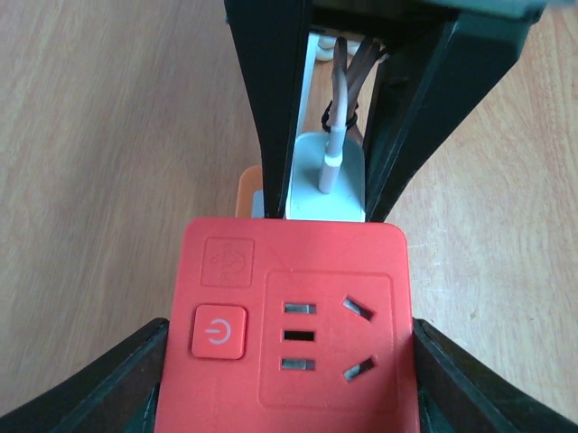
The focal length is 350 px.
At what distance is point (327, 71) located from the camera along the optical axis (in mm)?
236

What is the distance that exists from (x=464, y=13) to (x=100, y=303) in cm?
19.0

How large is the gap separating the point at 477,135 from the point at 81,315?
0.819 feet

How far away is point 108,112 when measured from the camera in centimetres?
21.9

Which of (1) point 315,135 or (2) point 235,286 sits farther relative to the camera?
(1) point 315,135

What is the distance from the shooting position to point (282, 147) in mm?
105

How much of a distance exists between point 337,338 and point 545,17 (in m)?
0.314

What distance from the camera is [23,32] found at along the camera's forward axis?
23.9 centimetres

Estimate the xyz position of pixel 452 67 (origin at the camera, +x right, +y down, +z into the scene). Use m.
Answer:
(0.042, -0.037, 0.089)

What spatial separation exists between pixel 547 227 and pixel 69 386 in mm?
236

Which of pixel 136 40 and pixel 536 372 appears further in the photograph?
pixel 136 40

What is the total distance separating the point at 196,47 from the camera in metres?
0.241

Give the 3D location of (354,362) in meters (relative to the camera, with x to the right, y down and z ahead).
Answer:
(0.013, 0.028, 0.067)

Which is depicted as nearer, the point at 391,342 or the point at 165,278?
the point at 391,342

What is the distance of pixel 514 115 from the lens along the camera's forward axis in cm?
23.1

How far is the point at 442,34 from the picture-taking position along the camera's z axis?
0.286 ft

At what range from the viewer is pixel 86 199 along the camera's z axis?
0.197 meters

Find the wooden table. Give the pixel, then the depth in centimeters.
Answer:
(109, 135), 21.3 centimeters

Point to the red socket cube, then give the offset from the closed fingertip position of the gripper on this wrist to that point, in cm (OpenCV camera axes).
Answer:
(289, 307), offset (0.0, -1.1, -0.9)
